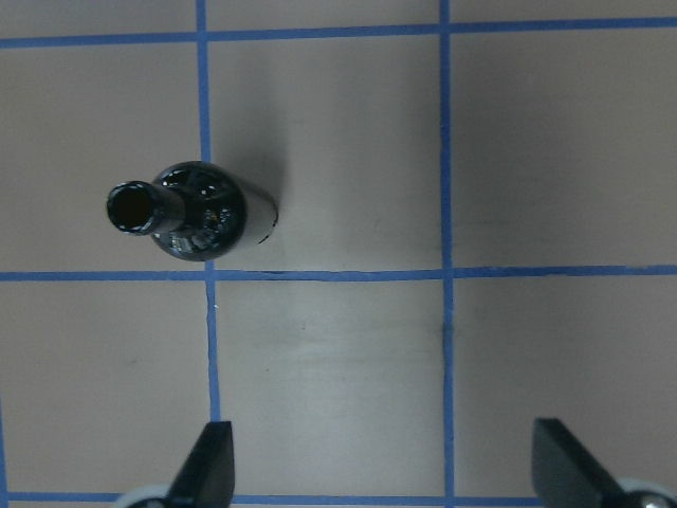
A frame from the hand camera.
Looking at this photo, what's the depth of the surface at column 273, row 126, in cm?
49.0 cm, roughly.

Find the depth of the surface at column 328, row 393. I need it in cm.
The camera is 50.6 cm from the surface at column 328, row 393.

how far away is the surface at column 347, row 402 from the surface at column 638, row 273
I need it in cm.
I get 31.9 cm.

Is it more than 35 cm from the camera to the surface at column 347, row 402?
Yes.

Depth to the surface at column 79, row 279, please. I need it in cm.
The camera is 50.9 cm from the surface at column 79, row 279.

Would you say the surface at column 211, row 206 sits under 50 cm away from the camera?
Yes.

